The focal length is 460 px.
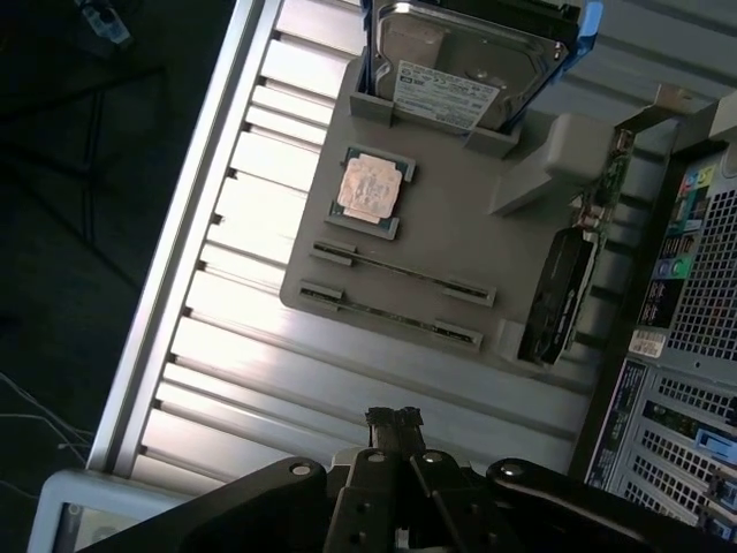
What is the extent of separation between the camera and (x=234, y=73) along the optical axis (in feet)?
1.224

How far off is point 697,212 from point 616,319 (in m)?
0.096

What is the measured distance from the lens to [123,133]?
119.4 centimetres

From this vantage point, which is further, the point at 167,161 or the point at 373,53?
the point at 167,161

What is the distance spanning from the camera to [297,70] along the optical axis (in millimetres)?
371

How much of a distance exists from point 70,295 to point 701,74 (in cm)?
137.3

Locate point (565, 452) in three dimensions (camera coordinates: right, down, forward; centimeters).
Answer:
(16.2, 13.8, 36.7)

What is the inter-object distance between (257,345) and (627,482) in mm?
302

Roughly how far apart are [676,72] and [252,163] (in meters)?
0.357

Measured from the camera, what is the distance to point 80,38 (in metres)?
1.193

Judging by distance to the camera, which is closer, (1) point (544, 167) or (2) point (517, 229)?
(1) point (544, 167)

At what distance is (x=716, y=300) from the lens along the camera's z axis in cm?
27.9

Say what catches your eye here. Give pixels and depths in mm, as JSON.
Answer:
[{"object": "hard drive label", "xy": [443, 99], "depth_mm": 300}]

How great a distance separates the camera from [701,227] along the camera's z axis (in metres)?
0.315

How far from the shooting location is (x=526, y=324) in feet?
1.107

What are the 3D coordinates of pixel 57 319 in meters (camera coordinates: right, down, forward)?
(-0.834, 0.101, 1.206)

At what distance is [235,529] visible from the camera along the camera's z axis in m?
0.086

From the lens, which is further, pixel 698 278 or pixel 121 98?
pixel 121 98
